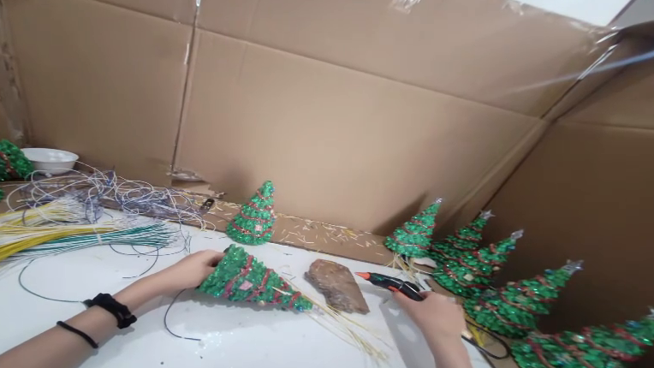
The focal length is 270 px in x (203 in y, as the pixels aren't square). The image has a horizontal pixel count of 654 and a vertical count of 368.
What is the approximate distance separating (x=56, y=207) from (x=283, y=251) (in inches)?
16.99

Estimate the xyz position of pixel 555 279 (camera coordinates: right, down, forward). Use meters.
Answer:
(0.361, 0.211, 0.511)

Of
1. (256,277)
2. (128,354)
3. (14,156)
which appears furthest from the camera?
(14,156)

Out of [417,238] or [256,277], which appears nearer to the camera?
[256,277]

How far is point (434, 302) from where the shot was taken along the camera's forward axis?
0.414 metres

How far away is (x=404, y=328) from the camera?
0.442 m

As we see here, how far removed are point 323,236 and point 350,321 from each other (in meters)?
0.296

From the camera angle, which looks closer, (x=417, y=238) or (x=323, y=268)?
(x=323, y=268)

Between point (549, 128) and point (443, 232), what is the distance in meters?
0.365

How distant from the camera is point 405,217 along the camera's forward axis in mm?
803

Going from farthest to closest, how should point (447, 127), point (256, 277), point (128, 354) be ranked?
1. point (447, 127)
2. point (256, 277)
3. point (128, 354)

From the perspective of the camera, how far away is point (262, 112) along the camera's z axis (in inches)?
24.02

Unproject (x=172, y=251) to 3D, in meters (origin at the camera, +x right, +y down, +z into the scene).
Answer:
(-0.265, 0.153, 0.411)

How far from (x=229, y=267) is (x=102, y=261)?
21.8 cm

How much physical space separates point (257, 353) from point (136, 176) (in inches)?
23.47

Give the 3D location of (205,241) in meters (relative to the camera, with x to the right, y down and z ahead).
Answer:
(-0.235, 0.147, 0.479)

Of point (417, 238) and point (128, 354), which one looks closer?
point (128, 354)

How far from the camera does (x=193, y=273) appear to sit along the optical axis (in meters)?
0.298

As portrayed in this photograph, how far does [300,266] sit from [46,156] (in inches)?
25.15

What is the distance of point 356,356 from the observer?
1.118 ft

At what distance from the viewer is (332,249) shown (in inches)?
24.37

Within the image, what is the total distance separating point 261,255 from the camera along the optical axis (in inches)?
20.20

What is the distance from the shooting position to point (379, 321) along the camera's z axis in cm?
43.3
